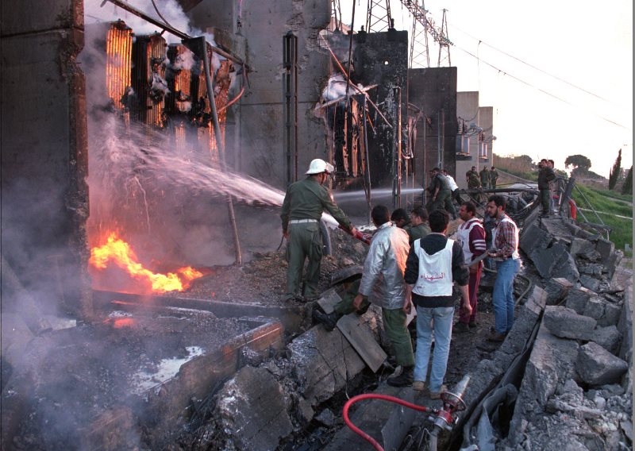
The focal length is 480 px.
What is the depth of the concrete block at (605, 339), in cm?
487.5
